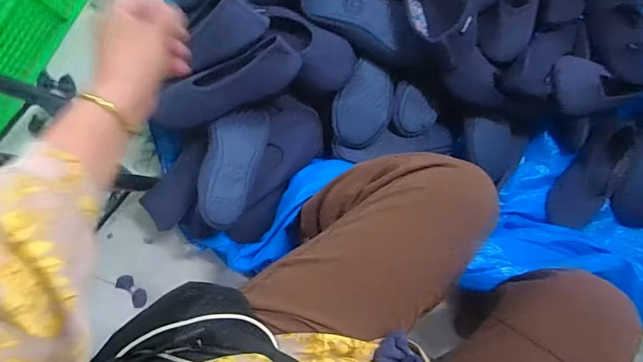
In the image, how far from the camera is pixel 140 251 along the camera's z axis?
88.7cm

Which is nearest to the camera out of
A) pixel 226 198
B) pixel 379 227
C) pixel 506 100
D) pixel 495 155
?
pixel 379 227

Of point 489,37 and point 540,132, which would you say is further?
point 540,132

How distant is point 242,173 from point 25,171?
1.350 ft

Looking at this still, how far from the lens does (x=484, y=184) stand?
0.47 meters

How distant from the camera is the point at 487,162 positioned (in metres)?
0.84

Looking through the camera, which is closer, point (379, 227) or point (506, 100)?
point (379, 227)

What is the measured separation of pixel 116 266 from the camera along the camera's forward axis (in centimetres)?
87.7

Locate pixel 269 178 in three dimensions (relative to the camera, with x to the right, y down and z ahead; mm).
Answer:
(-94, -3, 782)

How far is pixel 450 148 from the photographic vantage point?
33.45 inches

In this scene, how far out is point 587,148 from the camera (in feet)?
2.84

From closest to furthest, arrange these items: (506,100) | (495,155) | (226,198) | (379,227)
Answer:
(379,227) → (226,198) → (506,100) → (495,155)

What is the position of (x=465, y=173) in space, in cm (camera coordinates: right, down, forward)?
(15.4, -0.8, 46.1)

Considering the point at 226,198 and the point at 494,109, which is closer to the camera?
the point at 226,198

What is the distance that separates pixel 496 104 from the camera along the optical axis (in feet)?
2.54

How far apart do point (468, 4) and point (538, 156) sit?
0.38 m

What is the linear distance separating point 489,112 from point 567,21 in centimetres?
20.4

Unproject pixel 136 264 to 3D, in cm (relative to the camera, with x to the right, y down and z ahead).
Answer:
(-38.2, 17.3, 88.7)

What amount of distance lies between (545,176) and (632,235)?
0.22 m

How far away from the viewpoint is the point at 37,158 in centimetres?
31.8

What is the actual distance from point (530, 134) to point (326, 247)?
1.968 feet

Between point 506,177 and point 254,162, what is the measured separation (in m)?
0.50

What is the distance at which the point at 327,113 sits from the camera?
2.564 feet
